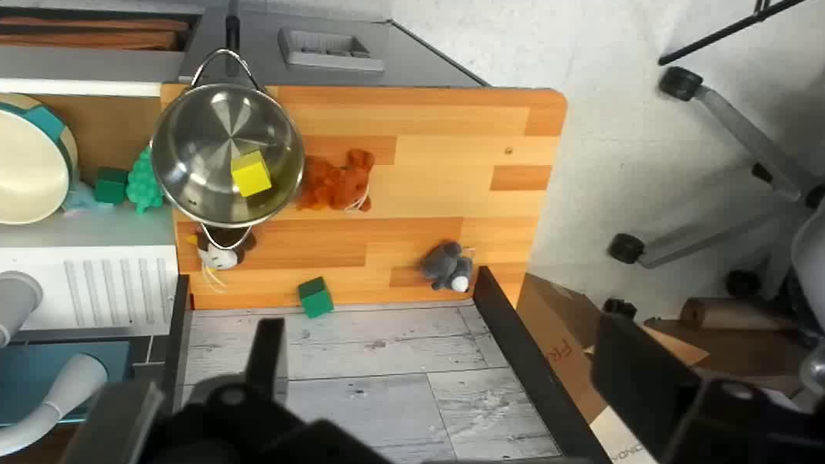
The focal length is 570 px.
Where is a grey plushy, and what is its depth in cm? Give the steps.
Pixel: (448, 267)
Edge pixels: (431, 248), (466, 291)
Size in pixels = √((466 − 431)² + (291 − 248)²) = 55 px
Actual size ≈ 6.3 cm
Depth = focal length × actual size ÷ size in pixels = 570 × 6.3 ÷ 55 = 65.3 cm
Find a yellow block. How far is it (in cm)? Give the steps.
Pixel: (251, 173)
Edge pixels: (241, 154), (257, 193)
Size in pixels = √((257 − 241)² + (193 − 154)²) = 42 px
Actual size ≈ 4.1 cm
Depth = focal length × actual size ÷ size in pixels = 570 × 4.1 ÷ 42 = 55.6 cm
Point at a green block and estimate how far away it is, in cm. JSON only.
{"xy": [315, 297], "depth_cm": 63.8}
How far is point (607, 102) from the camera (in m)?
1.183
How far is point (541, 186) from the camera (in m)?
0.620
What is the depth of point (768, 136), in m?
1.280
